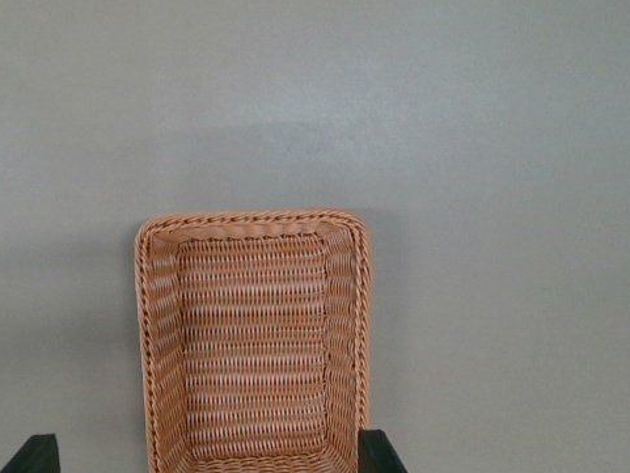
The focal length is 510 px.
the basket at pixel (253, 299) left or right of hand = right
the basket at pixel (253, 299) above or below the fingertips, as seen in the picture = above
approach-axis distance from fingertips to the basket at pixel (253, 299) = 422 mm
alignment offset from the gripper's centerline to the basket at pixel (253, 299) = right by 27 mm; down by 39 mm
